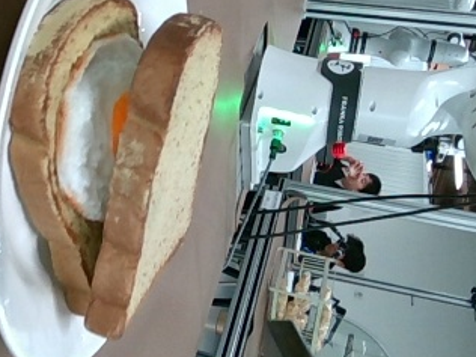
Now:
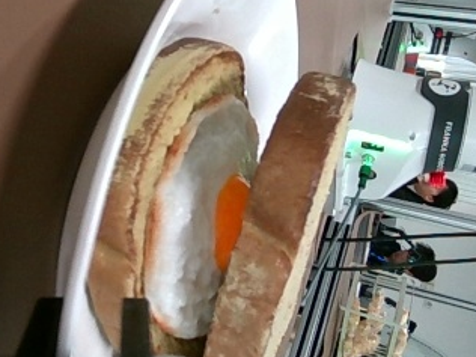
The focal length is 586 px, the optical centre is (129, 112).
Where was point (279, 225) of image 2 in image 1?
[152, 112]
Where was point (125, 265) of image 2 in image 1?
[41, 150]
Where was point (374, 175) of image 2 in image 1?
[284, 148]
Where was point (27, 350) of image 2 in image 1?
on the gripper
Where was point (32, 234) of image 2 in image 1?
out of view
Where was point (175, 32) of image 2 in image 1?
out of view
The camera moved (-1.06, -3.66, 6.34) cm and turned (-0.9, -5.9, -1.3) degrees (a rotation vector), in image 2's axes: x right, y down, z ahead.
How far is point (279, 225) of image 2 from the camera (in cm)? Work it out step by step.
Same point in image 1: (152, 112)
Lens distortion: small
With the camera's turn undone = (152, 112) rotated by (0.9, 5.9, 1.3) degrees = (213, 104)
Shift in y = 104 - 225 = -121 px
Pixels from centre = 104 - 112 = -8 px
Depth = (focal length * move down - pixels from centre * move ahead) / shift = (586 * (-3.66) - (-8) * 6.34) / (-121) = (-2144.76 - (-50.72)) / (-121) = -2094.04 / (-121) = 17.3 cm
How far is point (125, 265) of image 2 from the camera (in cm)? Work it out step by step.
Same point in image 1: (41, 150)
Lens distortion: small
With the camera's turn undone = (41, 150) rotated by (0.9, 5.9, 1.3) degrees = (101, 139)
Shift in y = 139 - 265 = -126 px
Pixels from centre = 139 - 112 = 27 px
Depth = (focal length * move down - pixels from centre * move ahead) / shift = (586 * (-3.66) - 27 * 6.34) / (-126) = (-2144.76 - 171.18) / (-126) = -2315.94 / (-126) = 18.4 cm
